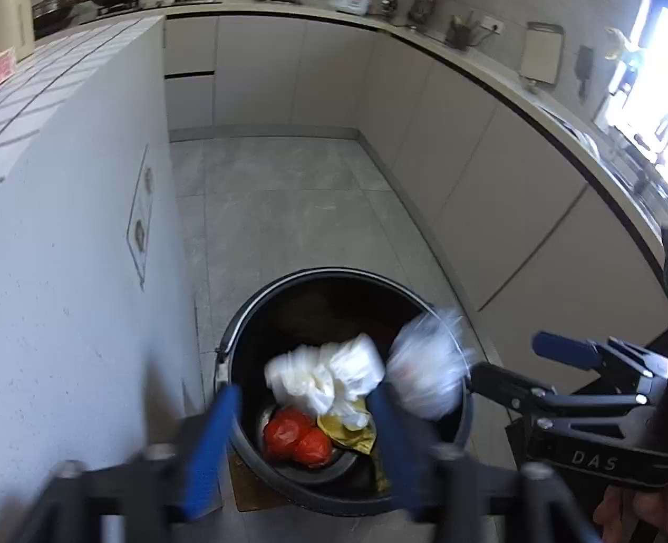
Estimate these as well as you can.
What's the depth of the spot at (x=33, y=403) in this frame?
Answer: Around 7.3 cm
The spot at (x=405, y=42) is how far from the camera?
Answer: Around 126.6 cm
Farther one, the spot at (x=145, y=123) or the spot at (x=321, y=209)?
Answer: The spot at (x=321, y=209)
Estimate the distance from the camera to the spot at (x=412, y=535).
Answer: Around 68.7 cm
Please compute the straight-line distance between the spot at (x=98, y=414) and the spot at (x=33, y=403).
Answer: Around 7.4 cm
